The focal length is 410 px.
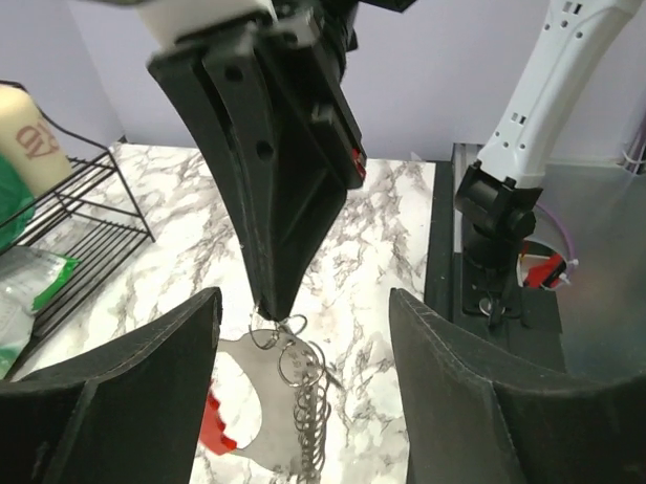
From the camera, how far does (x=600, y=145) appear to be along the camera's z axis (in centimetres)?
70.8

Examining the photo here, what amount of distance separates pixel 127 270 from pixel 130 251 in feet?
0.108

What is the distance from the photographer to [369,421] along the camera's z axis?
423mm

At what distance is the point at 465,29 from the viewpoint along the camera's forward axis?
65.2 cm

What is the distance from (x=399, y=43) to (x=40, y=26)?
25.02 inches

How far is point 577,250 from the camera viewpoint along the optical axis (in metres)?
0.571

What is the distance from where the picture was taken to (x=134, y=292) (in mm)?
581

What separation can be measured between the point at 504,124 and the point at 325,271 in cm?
29.3

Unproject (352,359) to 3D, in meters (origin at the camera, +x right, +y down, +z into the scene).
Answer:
(0.035, 0.138, 0.477)

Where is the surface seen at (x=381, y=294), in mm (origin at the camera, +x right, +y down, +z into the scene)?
(77, 70, 545)

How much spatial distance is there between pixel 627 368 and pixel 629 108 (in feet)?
1.463

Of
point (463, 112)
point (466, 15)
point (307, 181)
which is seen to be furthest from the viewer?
point (463, 112)

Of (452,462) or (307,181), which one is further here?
(307,181)

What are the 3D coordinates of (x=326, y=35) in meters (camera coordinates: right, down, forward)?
(0.002, -0.105, 0.209)

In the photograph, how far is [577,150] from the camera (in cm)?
72.2

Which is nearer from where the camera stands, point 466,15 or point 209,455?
point 209,455

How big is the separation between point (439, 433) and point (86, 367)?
0.242 feet

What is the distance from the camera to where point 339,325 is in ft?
1.690

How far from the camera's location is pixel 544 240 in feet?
1.947

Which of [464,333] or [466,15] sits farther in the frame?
[466,15]

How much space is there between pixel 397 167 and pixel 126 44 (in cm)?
58.6

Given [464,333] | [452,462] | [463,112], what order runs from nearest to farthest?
[452,462] → [464,333] → [463,112]

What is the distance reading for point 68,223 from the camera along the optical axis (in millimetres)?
710
